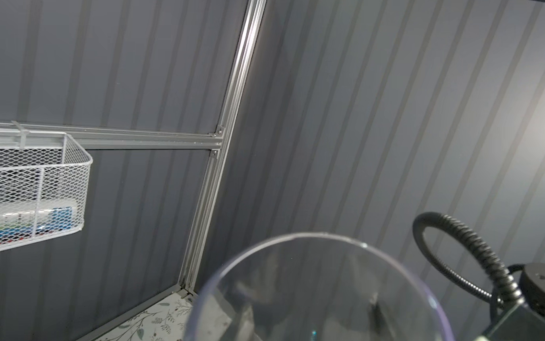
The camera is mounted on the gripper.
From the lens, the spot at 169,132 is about 68.3 cm away.
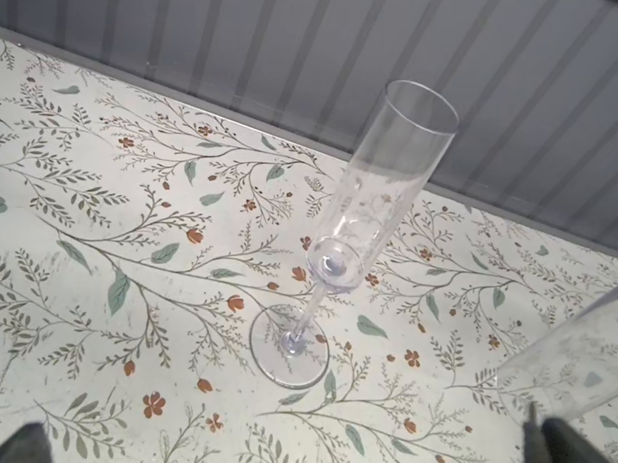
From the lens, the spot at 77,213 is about 43.5 cm away.
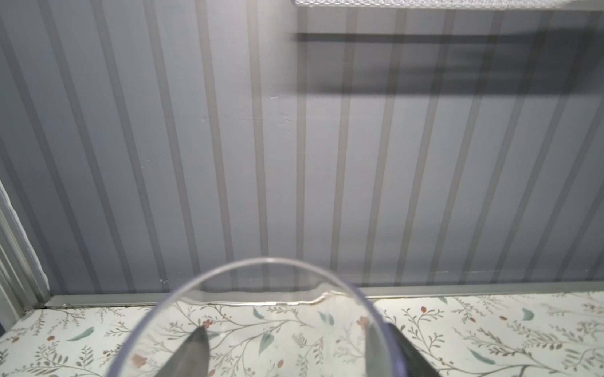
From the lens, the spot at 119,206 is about 34.7 cm away.
